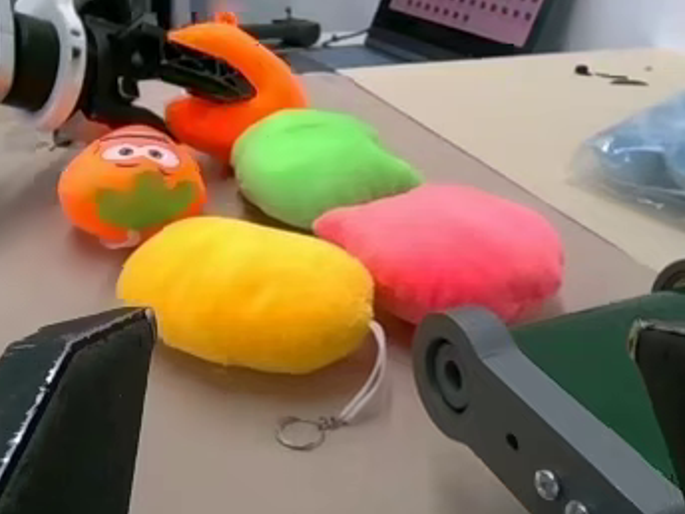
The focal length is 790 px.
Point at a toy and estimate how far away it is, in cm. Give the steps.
Pixel: (130, 180)
Endpoints: (69, 216), (191, 153)
Size in pixels = √((191 - 69)² + (216 - 153)²) = 137 px
True size ≈ 6.9 cm
Distance = focal length · true size / size in pixels = 790 · 6.9 / 137 = 39.8 cm
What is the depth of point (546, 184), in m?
0.522
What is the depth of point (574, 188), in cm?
51.6
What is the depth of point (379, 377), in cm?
31.2
